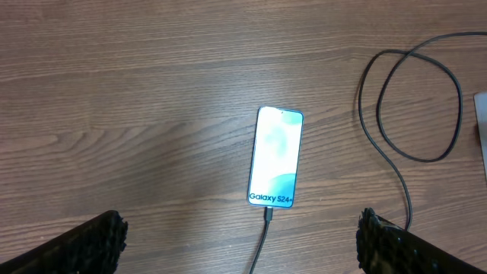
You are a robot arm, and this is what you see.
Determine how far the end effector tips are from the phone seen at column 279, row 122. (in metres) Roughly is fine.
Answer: 0.32
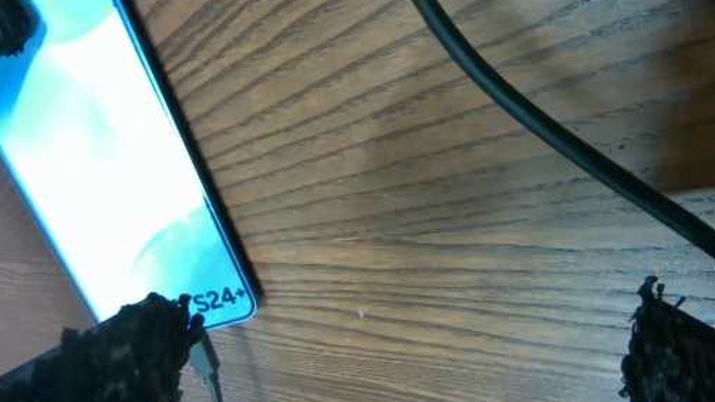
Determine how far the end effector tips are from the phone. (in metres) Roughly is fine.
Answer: 0.18
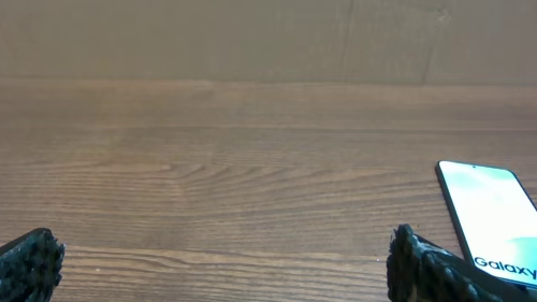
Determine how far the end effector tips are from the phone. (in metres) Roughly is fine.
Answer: 0.32
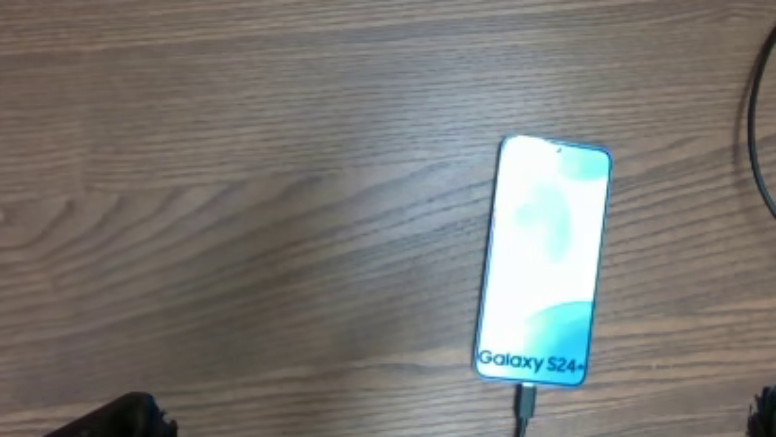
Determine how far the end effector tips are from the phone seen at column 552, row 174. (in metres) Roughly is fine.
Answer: 0.32
